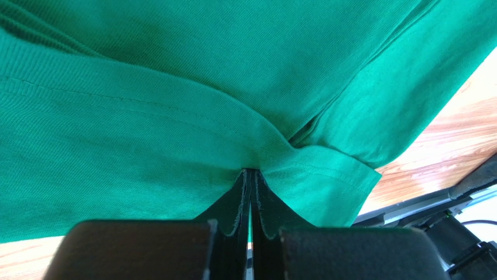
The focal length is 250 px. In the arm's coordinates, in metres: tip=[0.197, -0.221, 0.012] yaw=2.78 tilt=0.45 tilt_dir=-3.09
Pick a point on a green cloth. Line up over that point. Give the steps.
Green cloth: at (164, 93)
Going straight down, the gripper lands at: (250, 174)
Offset right in the image ≈ -0.037 m
Offset up in the image ≈ 0.062 m
Image right, in the arm's axes = (cos(yaw), sin(yaw)) = (cos(2.78), sin(2.78)) = (-0.935, 0.354)
Image up, in the arm's axes = (-sin(yaw), cos(yaw)) = (-0.354, -0.935)
Move = offset right × image right + offset up × image up = -0.037 × (-0.935, 0.354) + 0.062 × (-0.354, -0.935) = (0.013, -0.071) m
Goal = tip + move = (0.197, -0.221) + (0.013, -0.071) = (0.210, -0.292) m
Length of the move = √(0.013² + (-0.071)²) = 0.072 m
Lined up already (within 0.02 m)? 0.072 ≥ 0.02, so no
